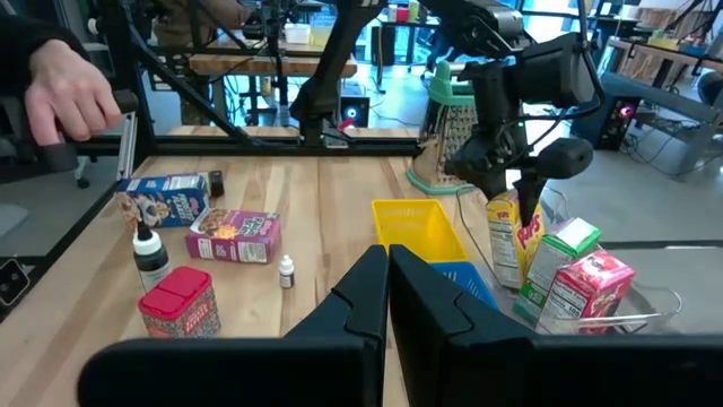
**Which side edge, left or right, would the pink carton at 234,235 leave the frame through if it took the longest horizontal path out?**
Right

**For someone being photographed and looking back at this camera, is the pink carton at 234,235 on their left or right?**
Right

